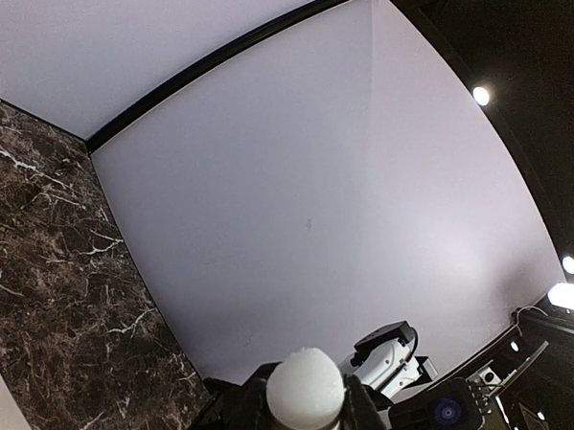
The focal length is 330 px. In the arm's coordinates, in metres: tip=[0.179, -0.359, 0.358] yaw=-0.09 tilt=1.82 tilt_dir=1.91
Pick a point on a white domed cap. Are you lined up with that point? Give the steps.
White domed cap: pixel (305, 390)
Going straight down, the gripper lands: below the image
Offset right in the image ≈ -0.008 m
Offset up in the image ≈ -0.017 m, after correcting for the viewing angle (in raw pixels, the point is above the landing spot)
Image right, in the arm's axes = (cos(yaw), sin(yaw)) = (cos(-0.09), sin(-0.09)) = (0.996, -0.090)
Image up, in the arm's axes = (-sin(yaw), cos(yaw)) = (0.090, 0.996)
Move = offset right * image right + offset up * image up = -0.008 * (0.996, -0.090) + (-0.017) * (0.090, 0.996) = (-0.009, -0.016) m
Target = tip + move = (0.179, -0.359) + (-0.009, -0.016) = (0.170, -0.375) m
Length of the move = sqrt((-0.009)^2 + (-0.016)^2) = 0.018 m
Lined up (within 0.02 m)? 0.018 < 0.02, so yes
